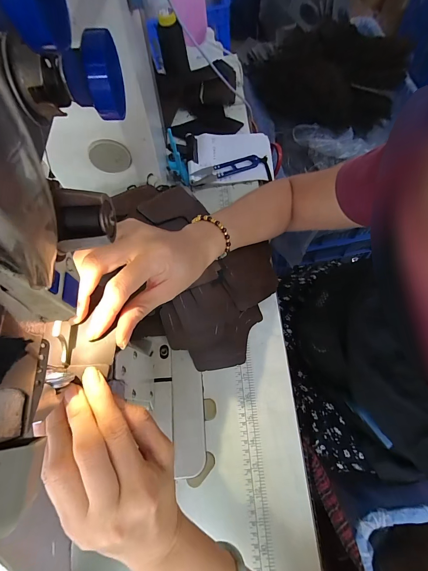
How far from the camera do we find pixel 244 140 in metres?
0.49

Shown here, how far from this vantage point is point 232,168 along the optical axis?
18.30 inches

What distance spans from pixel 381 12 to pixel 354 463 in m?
1.52

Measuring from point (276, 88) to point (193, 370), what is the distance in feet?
2.38

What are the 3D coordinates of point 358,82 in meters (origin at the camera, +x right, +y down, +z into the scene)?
(0.360, -0.507, 0.704)

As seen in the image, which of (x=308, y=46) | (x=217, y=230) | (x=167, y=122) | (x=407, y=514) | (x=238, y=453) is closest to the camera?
(x=217, y=230)

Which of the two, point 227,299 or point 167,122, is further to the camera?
point 167,122

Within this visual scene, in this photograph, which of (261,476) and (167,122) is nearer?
(261,476)

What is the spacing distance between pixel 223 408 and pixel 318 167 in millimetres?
658

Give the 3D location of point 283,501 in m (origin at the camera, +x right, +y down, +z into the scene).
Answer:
(0.077, 0.241, 0.313)

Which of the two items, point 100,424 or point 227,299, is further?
point 227,299

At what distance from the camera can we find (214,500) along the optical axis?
327 millimetres

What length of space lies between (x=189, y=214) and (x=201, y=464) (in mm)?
303

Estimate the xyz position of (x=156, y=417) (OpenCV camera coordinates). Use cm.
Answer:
(-7.2, 16.4, 35.0)

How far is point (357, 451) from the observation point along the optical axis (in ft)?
1.52

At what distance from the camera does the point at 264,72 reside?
70.2cm

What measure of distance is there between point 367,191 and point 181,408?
0.34m

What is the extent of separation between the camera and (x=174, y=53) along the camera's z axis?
497 mm

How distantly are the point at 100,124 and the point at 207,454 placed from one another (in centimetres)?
39.6

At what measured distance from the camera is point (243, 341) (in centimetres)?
37.8

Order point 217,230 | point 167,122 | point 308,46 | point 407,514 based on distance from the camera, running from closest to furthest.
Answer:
point 217,230 < point 407,514 < point 167,122 < point 308,46

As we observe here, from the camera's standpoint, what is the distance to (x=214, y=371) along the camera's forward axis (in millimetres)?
375

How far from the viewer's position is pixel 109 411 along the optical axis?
184 millimetres
